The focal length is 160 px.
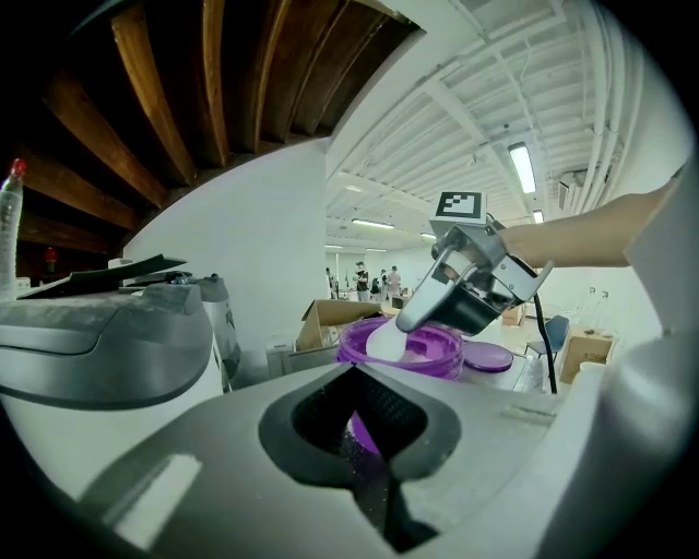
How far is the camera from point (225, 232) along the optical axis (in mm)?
1010

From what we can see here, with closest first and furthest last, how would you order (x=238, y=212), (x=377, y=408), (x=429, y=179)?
(x=377, y=408) < (x=238, y=212) < (x=429, y=179)

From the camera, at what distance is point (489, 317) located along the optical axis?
0.155 meters

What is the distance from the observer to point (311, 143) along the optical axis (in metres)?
1.279

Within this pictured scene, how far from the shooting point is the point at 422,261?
4636 millimetres

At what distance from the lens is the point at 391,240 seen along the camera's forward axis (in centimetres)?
466.5

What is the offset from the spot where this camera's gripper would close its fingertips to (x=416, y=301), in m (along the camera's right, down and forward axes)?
(0.062, -0.031, 0.056)

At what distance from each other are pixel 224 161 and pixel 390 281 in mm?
4319

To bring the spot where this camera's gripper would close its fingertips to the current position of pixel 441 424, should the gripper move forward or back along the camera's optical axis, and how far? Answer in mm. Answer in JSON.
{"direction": "back", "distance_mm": 67}

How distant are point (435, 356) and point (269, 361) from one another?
0.913 m

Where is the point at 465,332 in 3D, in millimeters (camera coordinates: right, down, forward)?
(135, 61, 166)

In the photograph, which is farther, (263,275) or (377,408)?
(263,275)

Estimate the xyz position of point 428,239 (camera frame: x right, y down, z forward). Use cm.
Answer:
(235.8, -124.4, 461.8)

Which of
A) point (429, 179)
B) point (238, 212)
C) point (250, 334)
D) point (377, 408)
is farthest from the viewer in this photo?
point (429, 179)

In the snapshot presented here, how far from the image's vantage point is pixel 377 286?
4.642m

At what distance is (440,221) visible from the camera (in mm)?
164

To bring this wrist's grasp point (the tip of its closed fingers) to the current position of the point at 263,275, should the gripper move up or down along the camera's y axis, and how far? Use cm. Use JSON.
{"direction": "up", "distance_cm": 9.4}

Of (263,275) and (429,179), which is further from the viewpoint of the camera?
(429,179)

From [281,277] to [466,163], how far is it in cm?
255.0

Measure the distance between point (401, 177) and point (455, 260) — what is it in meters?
2.679

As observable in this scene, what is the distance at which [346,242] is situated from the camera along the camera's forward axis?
14.387 feet

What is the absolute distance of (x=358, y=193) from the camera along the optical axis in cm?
274.0

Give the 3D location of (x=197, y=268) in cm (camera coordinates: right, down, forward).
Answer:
(-108.4, -9.1, 91.9)

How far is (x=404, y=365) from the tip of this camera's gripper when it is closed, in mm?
63

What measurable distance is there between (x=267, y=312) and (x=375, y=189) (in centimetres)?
231.7

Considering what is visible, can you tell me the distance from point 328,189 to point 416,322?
2.908m

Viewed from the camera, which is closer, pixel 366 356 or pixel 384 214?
pixel 366 356
